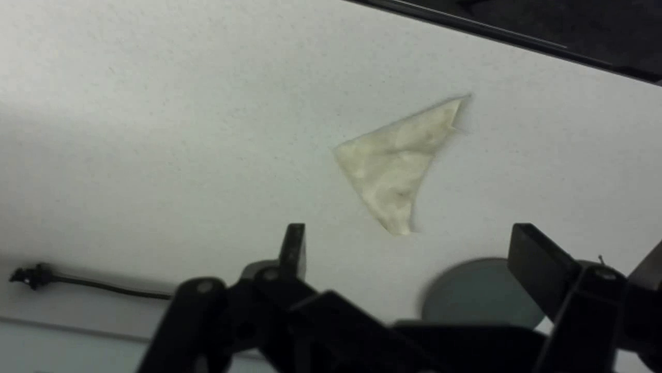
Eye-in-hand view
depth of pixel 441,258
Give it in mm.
734 millimeters
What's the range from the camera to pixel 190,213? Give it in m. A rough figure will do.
0.69 meters
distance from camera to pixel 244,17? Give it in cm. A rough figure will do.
51 centimeters
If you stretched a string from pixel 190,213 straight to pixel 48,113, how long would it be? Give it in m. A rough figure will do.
0.26 meters
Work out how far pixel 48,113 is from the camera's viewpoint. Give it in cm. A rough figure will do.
59 centimeters
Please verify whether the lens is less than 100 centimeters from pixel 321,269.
yes
